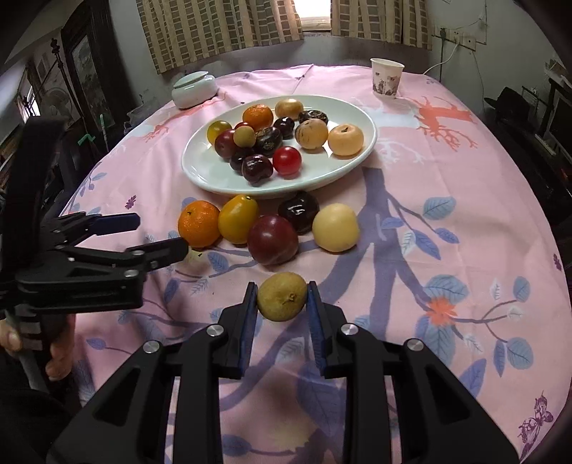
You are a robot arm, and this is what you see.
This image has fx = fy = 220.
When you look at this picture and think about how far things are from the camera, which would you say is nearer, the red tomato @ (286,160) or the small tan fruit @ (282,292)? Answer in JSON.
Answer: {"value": "small tan fruit"}
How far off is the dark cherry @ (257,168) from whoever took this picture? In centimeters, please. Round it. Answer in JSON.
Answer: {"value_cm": 22}
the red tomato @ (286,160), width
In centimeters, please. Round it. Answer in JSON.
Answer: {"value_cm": 3}
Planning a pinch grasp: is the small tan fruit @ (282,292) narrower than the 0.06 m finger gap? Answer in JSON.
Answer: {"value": true}
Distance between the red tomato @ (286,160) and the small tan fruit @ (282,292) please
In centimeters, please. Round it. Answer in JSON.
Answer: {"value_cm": 15}
